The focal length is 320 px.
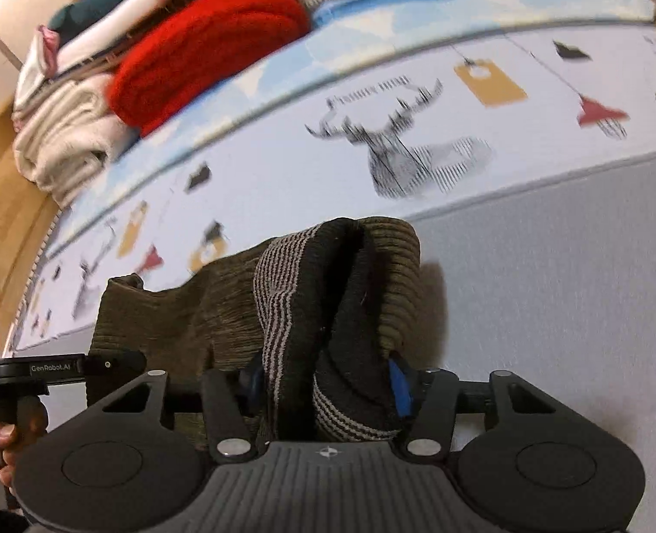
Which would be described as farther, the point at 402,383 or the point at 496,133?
the point at 496,133

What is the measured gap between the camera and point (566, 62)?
0.952ft

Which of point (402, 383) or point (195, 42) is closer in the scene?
point (402, 383)

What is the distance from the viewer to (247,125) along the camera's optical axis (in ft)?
1.70

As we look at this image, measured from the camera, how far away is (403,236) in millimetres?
159

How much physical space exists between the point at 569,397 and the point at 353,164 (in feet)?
0.98

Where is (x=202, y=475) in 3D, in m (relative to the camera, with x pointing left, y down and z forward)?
(0.023, 0.038, 0.046)

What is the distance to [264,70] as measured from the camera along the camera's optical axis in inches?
24.24

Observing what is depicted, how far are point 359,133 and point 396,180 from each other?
0.337 ft

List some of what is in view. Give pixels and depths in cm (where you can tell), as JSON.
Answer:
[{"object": "grey cover", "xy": [549, 290], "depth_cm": 18.8}, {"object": "pants", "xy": [182, 316]}, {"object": "waistband", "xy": [281, 299]}]

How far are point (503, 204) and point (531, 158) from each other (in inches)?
2.65

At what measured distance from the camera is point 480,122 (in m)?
0.30

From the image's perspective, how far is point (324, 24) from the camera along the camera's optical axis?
647 millimetres

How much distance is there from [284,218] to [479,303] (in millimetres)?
217

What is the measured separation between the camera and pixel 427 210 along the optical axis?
269 millimetres

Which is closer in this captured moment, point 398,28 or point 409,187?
point 409,187

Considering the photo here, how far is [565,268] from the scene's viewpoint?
189 millimetres

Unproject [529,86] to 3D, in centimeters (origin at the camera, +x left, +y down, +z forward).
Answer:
(-24.6, -22.4, 29.4)
